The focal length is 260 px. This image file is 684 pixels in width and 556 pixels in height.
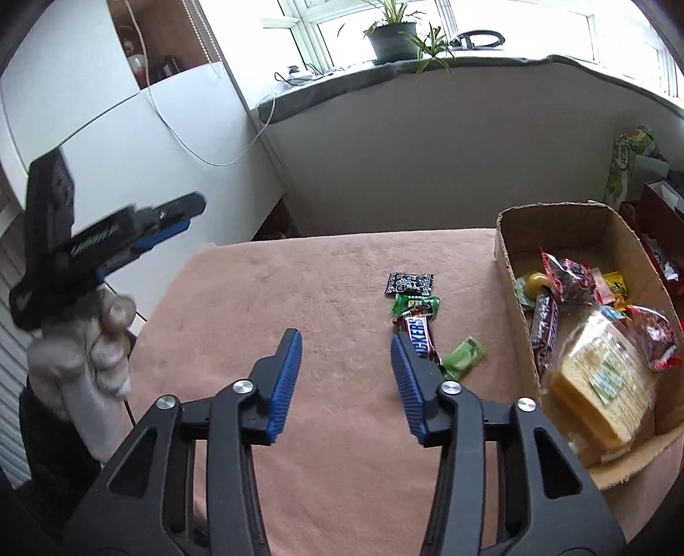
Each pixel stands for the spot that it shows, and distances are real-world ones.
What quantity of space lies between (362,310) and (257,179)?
63.5 cm

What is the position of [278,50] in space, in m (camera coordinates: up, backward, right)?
(0.995, -0.855, -0.295)

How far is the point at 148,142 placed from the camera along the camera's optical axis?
399 mm

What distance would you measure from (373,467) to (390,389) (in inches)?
2.84

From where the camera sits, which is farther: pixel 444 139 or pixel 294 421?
pixel 444 139

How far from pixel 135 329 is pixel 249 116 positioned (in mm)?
673

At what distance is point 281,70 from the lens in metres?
0.802

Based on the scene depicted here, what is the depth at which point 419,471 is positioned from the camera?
0.154m

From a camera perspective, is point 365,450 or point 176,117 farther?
point 176,117

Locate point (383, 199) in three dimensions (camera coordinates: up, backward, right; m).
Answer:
(0.222, -0.807, 0.126)

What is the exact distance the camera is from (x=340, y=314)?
0.951 feet

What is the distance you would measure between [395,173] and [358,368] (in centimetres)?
62.7

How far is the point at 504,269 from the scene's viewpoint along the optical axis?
211mm

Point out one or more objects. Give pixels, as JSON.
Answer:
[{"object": "filled cardboard box", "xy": [513, 274]}]

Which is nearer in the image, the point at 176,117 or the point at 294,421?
the point at 294,421

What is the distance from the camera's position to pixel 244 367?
27.7 centimetres

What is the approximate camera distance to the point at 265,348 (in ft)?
0.945

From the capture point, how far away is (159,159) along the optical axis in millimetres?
434
